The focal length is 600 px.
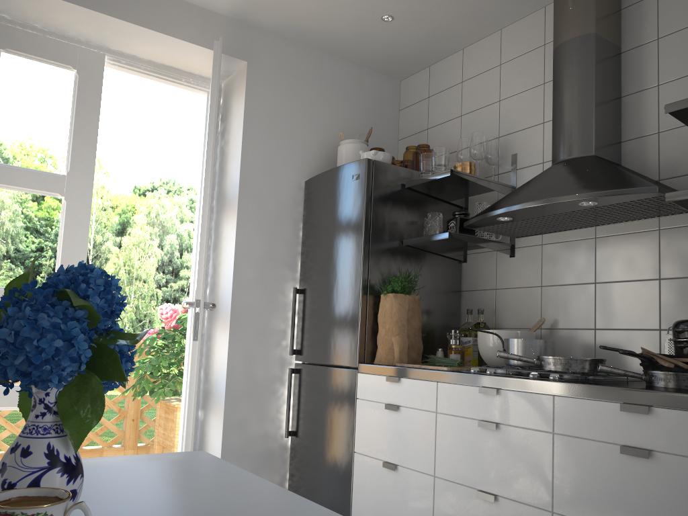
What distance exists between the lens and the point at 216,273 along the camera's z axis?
3198 millimetres

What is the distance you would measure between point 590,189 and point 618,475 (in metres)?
0.96

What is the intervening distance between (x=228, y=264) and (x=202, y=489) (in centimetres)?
213

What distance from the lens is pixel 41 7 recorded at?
2694 mm

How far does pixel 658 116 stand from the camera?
234 cm

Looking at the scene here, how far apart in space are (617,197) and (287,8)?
6.15ft

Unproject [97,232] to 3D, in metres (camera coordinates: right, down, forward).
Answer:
(-4.72, -0.94, 11.37)

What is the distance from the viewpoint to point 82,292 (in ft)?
2.65

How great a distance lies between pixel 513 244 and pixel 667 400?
1.39 m

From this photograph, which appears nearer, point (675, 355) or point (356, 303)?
point (675, 355)

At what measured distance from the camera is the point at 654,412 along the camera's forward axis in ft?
5.23

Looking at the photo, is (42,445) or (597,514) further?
(597,514)

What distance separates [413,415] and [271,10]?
6.89 feet

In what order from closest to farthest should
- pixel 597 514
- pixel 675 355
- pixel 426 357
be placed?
pixel 597 514
pixel 675 355
pixel 426 357

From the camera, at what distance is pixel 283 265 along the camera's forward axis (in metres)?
3.18

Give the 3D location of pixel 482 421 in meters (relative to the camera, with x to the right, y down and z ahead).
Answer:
(0.48, 0.49, 2.06)

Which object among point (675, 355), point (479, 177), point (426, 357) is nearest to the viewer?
point (675, 355)

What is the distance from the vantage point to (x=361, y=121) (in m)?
3.54

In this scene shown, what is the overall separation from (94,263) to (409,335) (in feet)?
32.8

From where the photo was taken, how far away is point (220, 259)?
316cm

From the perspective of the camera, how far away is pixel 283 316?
3162 millimetres

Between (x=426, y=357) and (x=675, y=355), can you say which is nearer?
(x=675, y=355)

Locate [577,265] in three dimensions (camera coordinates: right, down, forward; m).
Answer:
(1.01, -0.07, 2.57)
